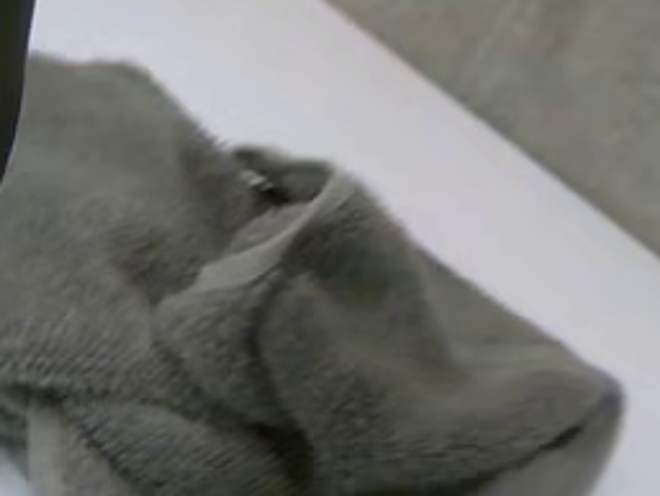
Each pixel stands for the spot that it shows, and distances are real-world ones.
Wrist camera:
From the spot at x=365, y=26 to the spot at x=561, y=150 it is 174 millimeters.
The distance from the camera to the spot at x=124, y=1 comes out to 601 millimeters.
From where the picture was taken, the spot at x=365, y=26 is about 740 millimeters away.
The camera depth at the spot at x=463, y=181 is 617 millimeters.
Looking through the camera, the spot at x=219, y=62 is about 596 millimeters away.
